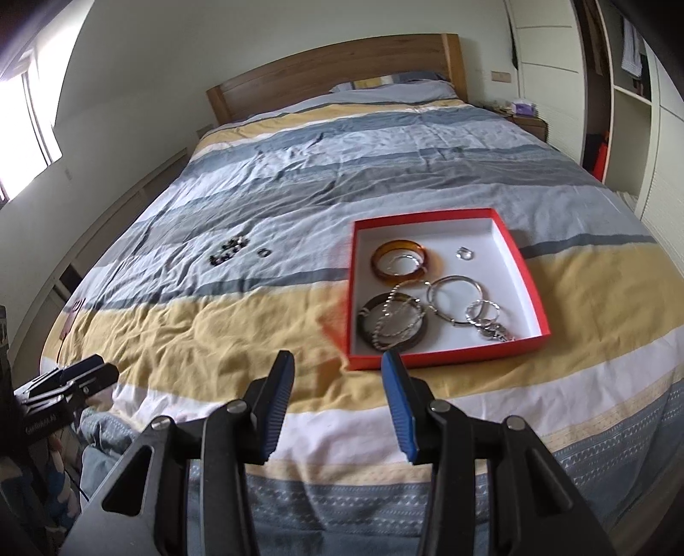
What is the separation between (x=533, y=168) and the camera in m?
0.445

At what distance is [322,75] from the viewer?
1354mm

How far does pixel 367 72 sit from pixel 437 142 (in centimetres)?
122.0

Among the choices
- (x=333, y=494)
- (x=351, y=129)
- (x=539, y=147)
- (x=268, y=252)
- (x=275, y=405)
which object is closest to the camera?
(x=275, y=405)

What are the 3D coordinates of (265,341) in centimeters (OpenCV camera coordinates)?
(-8.7, 6.4, 30.2)

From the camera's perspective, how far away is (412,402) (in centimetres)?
8.0

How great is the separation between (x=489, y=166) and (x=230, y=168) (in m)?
0.938

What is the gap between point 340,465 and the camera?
0.186 metres

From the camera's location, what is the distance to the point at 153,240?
2.068 ft

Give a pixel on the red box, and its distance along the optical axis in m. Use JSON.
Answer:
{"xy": [530, 282], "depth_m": 0.230}

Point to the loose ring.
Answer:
(264, 252)

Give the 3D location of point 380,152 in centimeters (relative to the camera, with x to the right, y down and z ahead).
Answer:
(11.8, -37.6, 65.6)

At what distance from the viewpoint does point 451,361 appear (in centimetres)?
22.1

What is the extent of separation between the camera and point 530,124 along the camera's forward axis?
111.3 cm

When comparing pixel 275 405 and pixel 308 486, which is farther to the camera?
pixel 308 486

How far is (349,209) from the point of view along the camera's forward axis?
46.3 centimetres

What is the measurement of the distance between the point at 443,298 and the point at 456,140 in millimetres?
635

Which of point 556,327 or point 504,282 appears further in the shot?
point 504,282

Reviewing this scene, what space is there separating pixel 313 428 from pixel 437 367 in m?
0.130
